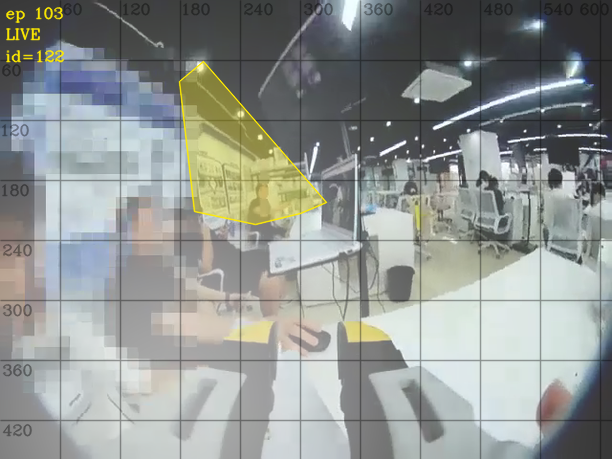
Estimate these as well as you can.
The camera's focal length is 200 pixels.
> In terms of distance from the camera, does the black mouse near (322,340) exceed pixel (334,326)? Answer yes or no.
No.
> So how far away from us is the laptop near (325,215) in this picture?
Looks like 80.3 centimeters.
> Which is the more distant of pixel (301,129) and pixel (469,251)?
Pixel (469,251) is further.
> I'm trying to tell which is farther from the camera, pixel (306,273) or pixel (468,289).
Pixel (306,273) is more distant.
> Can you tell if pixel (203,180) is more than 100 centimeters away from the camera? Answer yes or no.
Yes.
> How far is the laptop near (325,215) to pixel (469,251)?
The distance is about 282.1 centimeters.
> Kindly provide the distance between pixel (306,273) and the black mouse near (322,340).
Around 149.0 centimeters, point to point.
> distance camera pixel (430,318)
Roughly 37.1 centimeters.
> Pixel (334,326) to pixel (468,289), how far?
roughly 40.0 centimeters
